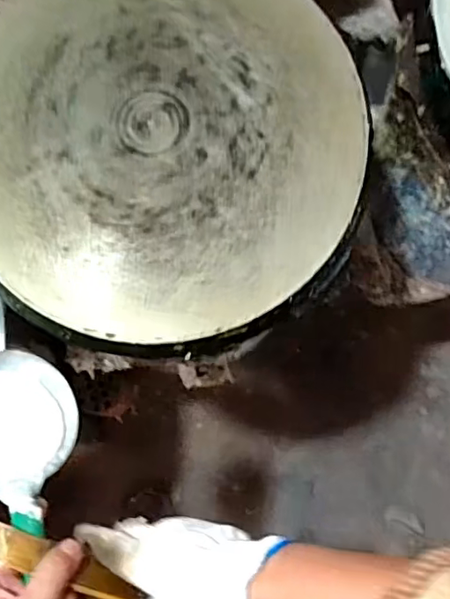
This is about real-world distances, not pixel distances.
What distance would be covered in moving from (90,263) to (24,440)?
163 mm

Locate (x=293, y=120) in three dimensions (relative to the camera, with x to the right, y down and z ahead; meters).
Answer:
(0.061, -0.159, 0.539)

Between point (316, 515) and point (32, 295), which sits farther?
point (316, 515)

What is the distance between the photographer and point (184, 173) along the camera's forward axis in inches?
20.80

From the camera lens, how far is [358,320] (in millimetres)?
1324

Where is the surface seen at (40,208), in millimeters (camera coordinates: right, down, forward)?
(-165, -81, 526)

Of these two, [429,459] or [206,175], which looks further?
[429,459]

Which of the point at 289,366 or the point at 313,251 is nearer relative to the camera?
the point at 313,251

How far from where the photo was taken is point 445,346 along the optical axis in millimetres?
1342

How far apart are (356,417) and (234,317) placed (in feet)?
2.92

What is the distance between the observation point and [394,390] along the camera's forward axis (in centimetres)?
133.3

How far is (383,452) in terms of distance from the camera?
1314 millimetres

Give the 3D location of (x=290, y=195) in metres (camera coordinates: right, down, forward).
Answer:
(0.058, -0.092, 0.529)

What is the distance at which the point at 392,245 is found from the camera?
90.8 cm

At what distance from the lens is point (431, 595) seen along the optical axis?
229 millimetres

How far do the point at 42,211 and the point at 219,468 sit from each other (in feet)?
3.00

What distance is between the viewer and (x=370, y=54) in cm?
107.6

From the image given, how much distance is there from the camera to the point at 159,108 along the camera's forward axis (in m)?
0.53

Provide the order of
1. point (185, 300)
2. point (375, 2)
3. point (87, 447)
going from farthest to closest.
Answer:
1. point (87, 447)
2. point (375, 2)
3. point (185, 300)

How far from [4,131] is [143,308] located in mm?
202

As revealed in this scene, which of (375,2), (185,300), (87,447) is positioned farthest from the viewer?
(87,447)

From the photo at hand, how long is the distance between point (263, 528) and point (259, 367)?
0.36 m

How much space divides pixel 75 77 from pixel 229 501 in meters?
1.00
